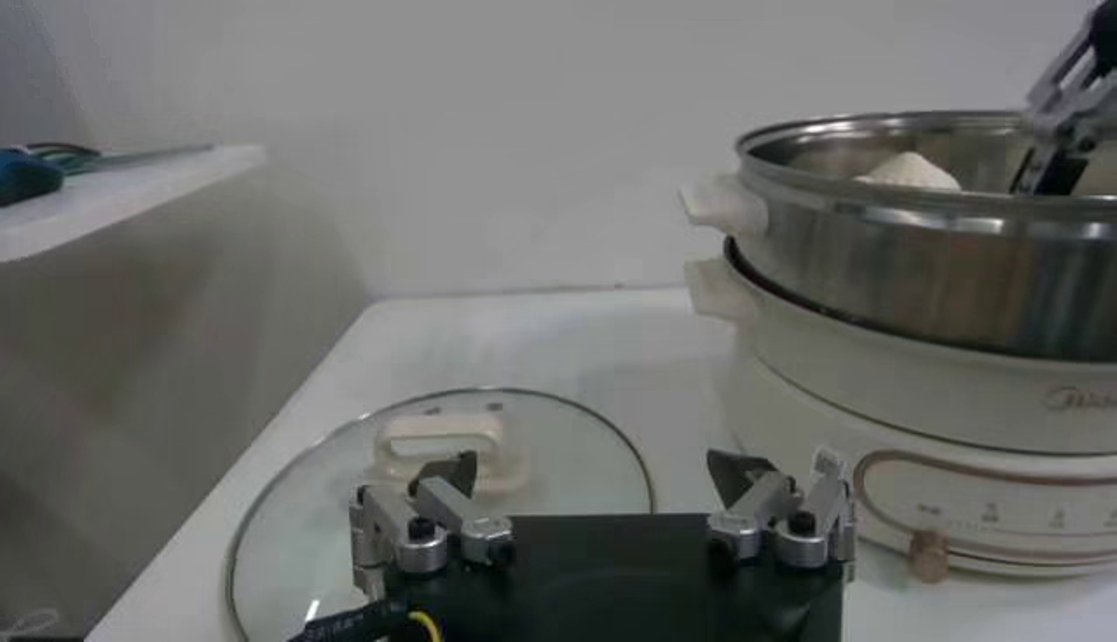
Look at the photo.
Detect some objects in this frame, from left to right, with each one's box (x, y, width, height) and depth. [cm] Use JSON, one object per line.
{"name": "glass pot lid", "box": [225, 389, 429, 251], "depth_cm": 36.4}
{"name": "stainless steel steamer pot", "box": [684, 112, 433, 251], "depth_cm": 24.7}
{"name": "white electric cooker", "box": [686, 241, 431, 340], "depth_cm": 28.9}

